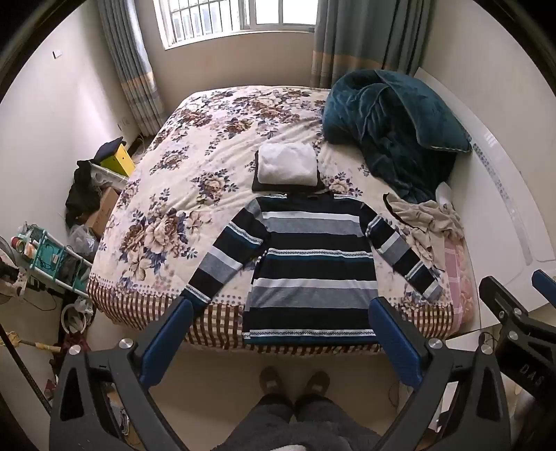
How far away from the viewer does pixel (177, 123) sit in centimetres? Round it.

119 centimeters.

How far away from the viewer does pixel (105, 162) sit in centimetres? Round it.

128 centimeters.

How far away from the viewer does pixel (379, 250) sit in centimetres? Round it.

75 centimeters.

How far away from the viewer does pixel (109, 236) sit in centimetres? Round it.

82 centimeters.

